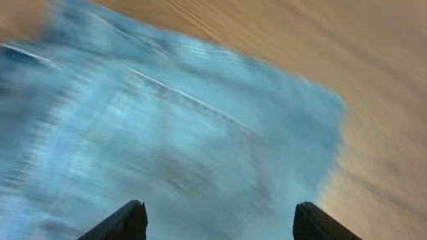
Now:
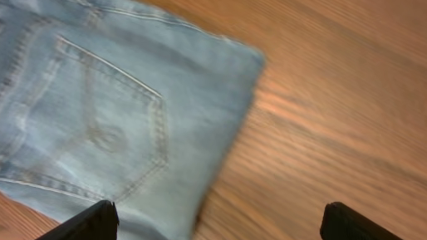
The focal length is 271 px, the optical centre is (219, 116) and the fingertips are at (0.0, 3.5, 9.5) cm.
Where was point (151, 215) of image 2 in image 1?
out of view
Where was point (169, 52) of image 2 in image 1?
[252, 89]
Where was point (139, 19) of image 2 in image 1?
[213, 59]
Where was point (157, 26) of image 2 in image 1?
[233, 66]
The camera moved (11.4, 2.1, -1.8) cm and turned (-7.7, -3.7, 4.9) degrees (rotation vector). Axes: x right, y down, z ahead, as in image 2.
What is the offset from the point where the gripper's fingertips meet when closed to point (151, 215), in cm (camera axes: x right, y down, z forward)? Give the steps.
In image 1: out of view, so can't triangulate
Estimated depth ≈ 24.0 cm
Right of the camera = (x − centre x) × depth / focal length = (151 − 219) × 24.0 / 271 = -6.0 cm
Down from the camera = (y − centre y) × depth / focal length = (215 − 116) × 24.0 / 271 = 8.8 cm
Offset = (right, down, depth) − fingertips = (-6.0, 8.8, 24.0) − (0.0, 3.5, 9.5) = (-6.0, 5.3, 14.5) cm
Between the fingers? no
